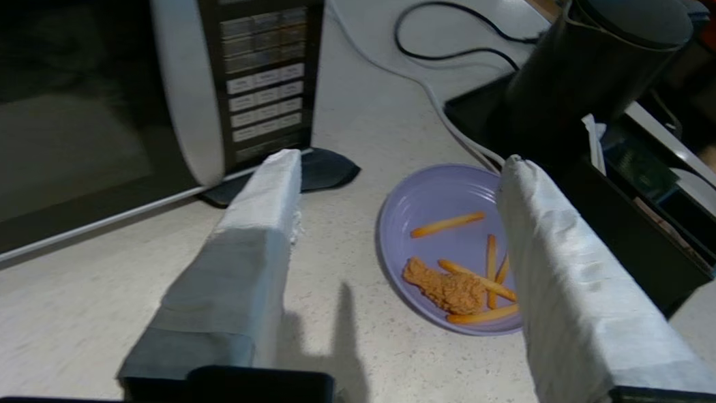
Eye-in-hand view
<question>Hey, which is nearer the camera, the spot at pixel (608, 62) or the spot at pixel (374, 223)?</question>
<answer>That's the spot at pixel (608, 62).</answer>
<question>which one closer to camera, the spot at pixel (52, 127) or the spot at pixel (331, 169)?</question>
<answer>The spot at pixel (52, 127), it seems.</answer>
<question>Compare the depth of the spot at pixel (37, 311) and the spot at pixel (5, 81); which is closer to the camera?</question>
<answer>the spot at pixel (5, 81)</answer>
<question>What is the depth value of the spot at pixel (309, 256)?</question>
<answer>Maybe 46.0cm.</answer>
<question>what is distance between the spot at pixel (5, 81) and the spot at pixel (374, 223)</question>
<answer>The distance is about 33.9cm.</answer>
